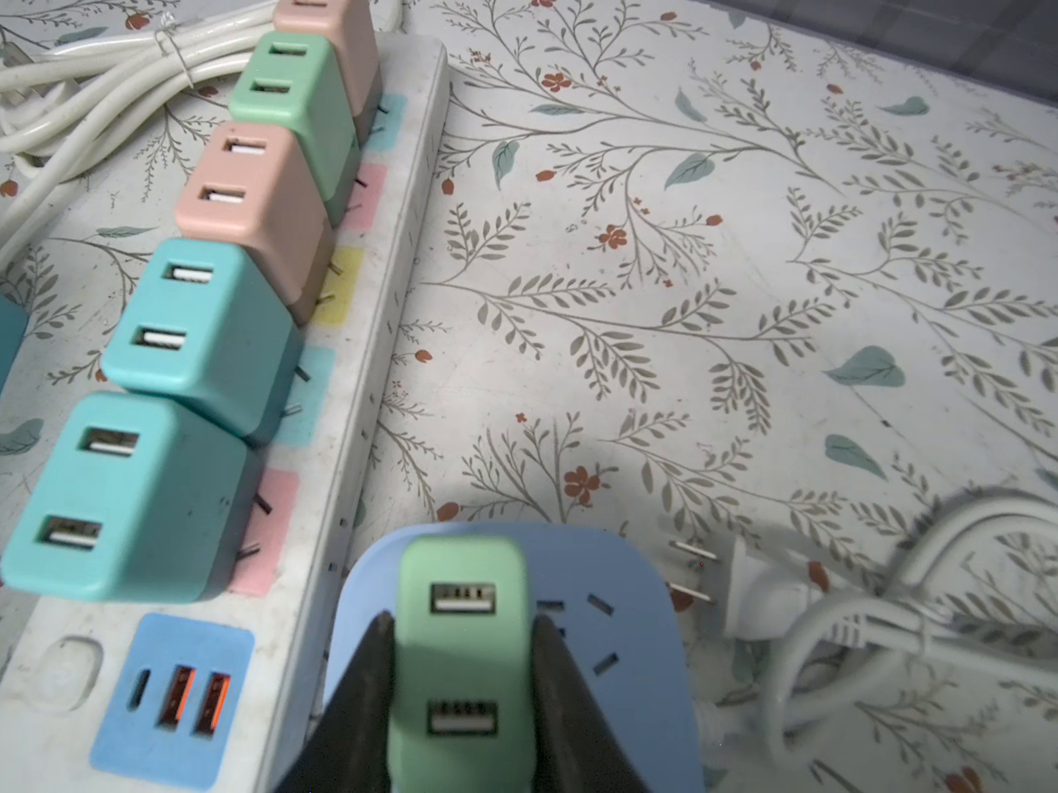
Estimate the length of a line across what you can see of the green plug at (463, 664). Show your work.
Physical span ≈ 2.5 cm
Edge pixels: (394, 664), (530, 664)
Apparent span = 530 − 394 = 136 px
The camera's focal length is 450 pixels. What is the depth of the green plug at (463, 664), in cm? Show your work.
Distance from the camera = focal length × physical span / apparent span = 450 × 2.5 / 136 = 8.3 cm
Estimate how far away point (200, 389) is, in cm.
10.6
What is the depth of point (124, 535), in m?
0.090
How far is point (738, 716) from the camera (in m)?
0.140
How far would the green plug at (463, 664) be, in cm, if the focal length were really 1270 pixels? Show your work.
Distance from the camera = focal length × physical span / apparent span = 1270 × 2.5 / 136 = 23.3 cm
